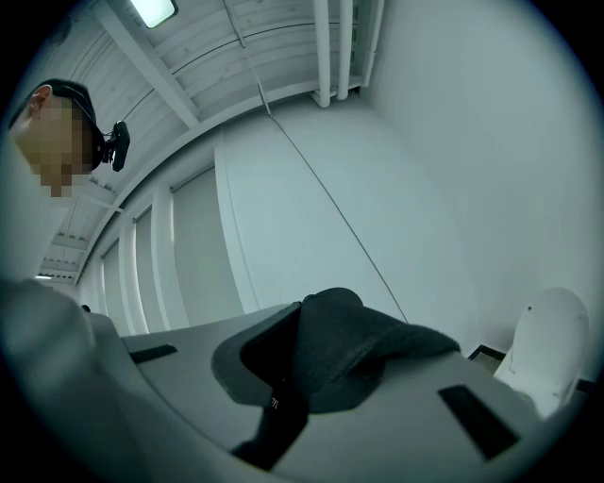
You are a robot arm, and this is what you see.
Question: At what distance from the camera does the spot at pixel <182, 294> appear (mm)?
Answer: around 1036 millimetres

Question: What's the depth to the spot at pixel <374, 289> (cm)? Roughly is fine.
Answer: around 75 centimetres

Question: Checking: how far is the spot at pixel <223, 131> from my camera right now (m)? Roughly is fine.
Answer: around 1.12 metres

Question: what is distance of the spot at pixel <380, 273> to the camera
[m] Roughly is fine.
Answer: around 0.76 metres

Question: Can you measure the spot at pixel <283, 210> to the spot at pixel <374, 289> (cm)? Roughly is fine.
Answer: around 72 centimetres

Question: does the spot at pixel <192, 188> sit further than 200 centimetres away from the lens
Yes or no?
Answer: no

